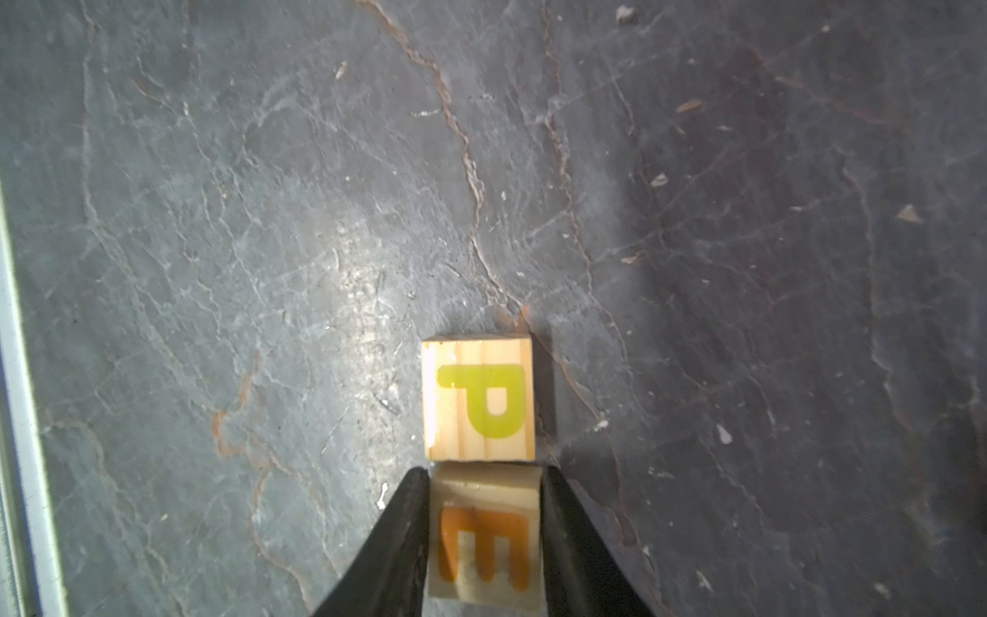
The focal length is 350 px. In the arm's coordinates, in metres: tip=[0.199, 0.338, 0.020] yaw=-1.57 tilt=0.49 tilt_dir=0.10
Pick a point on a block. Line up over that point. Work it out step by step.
Block: at (478, 384)
Going straight down, the gripper lands at: (487, 495)
Gap right in the image: about -0.003 m
Gap up in the image: about 0.030 m
Image right, in the arm's axes = (cos(yaw), sin(yaw)) = (cos(-1.57), sin(-1.57)) = (0.001, -1.000)
Image up, in the arm's axes = (-sin(yaw), cos(yaw)) = (1.000, 0.001)
Move = gap right * image right + gap up * image up = -0.003 * (0.001, -1.000) + 0.030 * (1.000, 0.001) = (0.030, 0.003) m
Target = tip + move = (0.199, 0.338) + (0.030, 0.003) = (0.229, 0.341) m
Distance to move = sqrt(0.030^2 + 0.003^2) = 0.030 m
Already lined up (within 0.02 m)? 0.030 >= 0.02, so no
